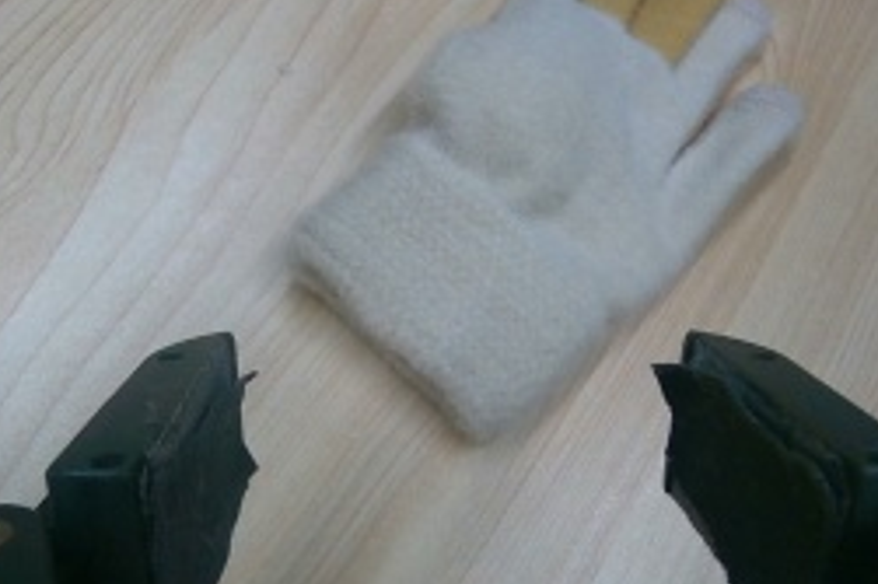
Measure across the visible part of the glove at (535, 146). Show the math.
True size: about 9.1 cm
Endpoints: (435, 53), (673, 275)
Size in the image = sqrt((673 - 435)^2 + (275 - 53)^2) = 325 px
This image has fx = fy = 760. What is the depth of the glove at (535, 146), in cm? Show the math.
Depth = focal length * true size / size in the image = 760 * 9.1 / 325 = 21.3 cm
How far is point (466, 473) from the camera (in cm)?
19.3
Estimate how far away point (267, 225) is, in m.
0.207
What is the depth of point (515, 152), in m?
0.196
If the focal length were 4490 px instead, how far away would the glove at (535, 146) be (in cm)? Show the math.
Depth = focal length * true size / size in the image = 4490 * 9.1 / 325 = 125.7 cm
